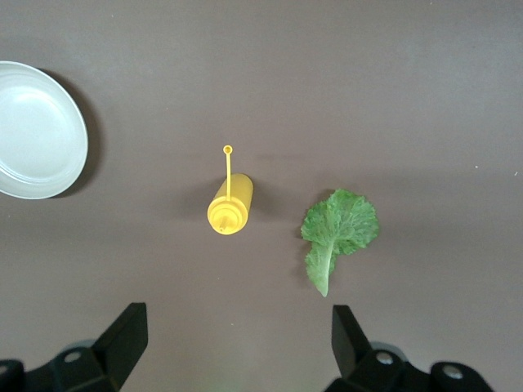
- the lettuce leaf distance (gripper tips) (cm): 36.1
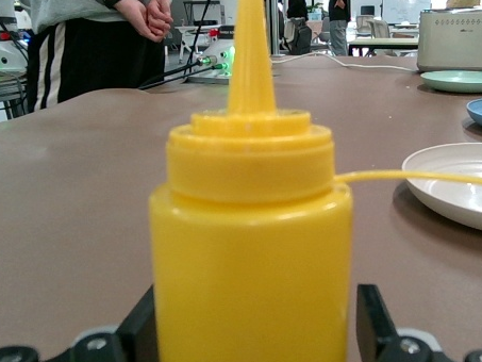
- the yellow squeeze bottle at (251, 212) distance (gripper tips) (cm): 7.7
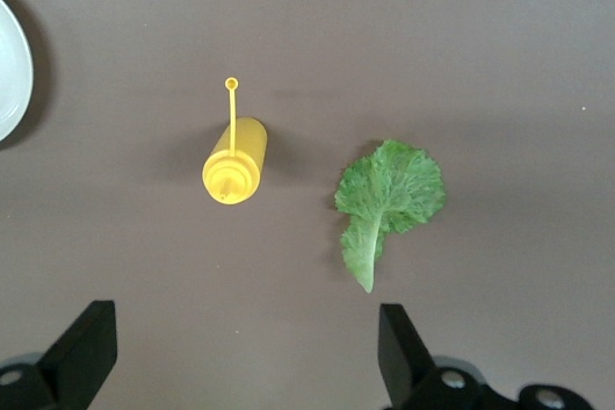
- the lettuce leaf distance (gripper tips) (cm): 36.2
